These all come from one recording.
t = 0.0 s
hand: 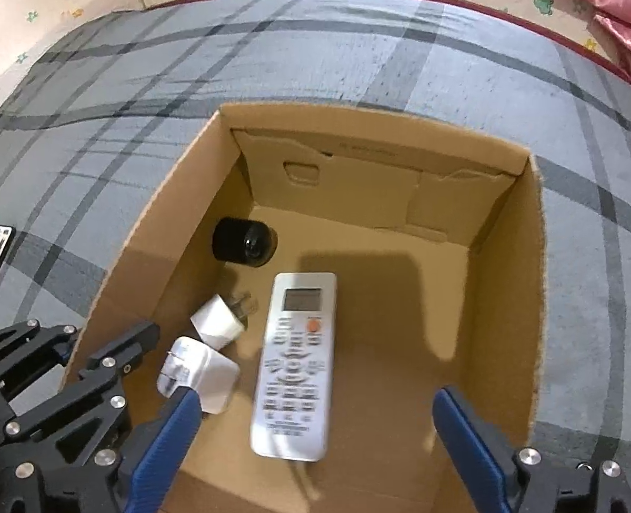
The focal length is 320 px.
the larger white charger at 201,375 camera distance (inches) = 7.4
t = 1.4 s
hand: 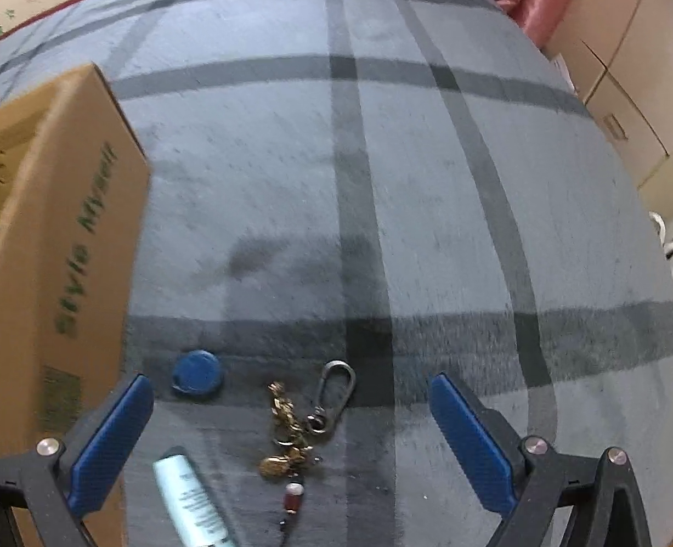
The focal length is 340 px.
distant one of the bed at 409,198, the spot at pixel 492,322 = bed at 409,198
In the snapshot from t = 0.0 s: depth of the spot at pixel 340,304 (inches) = 9.6
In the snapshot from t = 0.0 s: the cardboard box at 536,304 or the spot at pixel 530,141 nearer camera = cardboard box at 536,304
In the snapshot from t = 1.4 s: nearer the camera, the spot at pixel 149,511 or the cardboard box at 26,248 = cardboard box at 26,248
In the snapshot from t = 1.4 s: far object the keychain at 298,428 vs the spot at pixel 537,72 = spot at pixel 537,72
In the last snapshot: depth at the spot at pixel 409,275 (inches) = 8.6
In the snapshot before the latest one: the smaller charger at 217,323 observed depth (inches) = 8.7
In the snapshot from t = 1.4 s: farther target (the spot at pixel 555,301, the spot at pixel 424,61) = spot at pixel 424,61
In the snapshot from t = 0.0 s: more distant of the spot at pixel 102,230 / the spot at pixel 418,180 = spot at pixel 102,230
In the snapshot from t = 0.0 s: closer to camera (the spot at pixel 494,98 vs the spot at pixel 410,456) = spot at pixel 410,456
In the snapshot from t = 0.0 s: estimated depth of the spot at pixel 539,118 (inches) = 13.8
